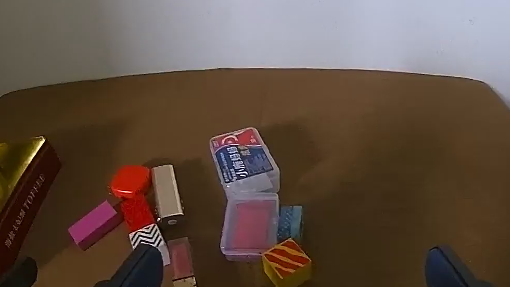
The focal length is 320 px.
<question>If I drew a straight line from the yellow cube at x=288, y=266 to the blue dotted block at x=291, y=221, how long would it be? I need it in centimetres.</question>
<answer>Roughly 4.8 centimetres</answer>
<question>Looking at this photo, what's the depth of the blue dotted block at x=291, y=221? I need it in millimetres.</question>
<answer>Roughly 286 millimetres</answer>
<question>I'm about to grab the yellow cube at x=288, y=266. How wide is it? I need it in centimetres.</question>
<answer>Roughly 3.6 centimetres</answer>
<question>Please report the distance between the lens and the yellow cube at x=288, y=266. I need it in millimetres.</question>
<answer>Roughly 249 millimetres</answer>
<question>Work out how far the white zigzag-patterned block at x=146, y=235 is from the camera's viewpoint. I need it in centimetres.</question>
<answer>Roughly 26.4 centimetres</answer>
